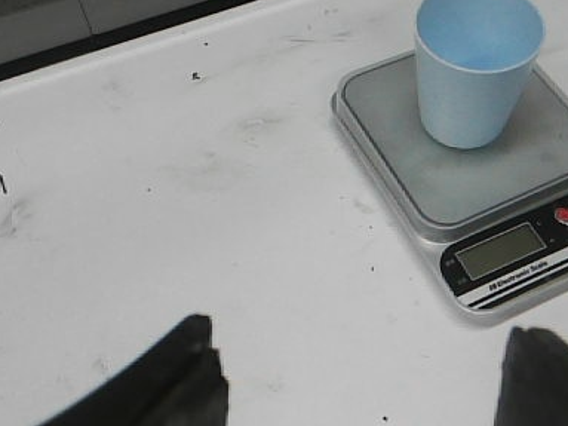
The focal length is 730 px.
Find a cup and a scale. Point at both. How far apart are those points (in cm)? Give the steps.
Cup: at (481, 33), depth ~ 45.9 cm
Scale: at (516, 218), depth ~ 45.7 cm
Gap across the image ~ 11.9 cm
Depth gap = 45.9 - 45.7 = 0.2 cm
Straight-line distance = sqrt(gap across the image**2 + depth gap**2) = sqrt(11.9**2 + 0.2**2) = 11.9 cm
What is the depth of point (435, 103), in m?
0.438
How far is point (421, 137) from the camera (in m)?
0.475
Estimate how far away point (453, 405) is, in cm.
41.0
